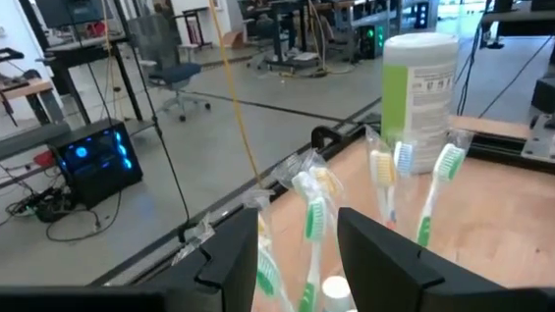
* **the spot at (102, 162) depth (from camera) (m):** 2.18
* **nearest to cam (the spot at (199, 36)|the spot at (471, 233)):** spot at (471, 233)
* **the spot at (153, 241) depth from viewpoint (m):** 1.72
* **camera range to the spot at (55, 191) (m):** 2.23
* **the spot at (31, 134) camera depth (m):** 2.02
* **the spot at (163, 167) depth estimate (m):** 2.53
* **range the spot at (31, 134) to the spot at (55, 191) (m):** 0.45
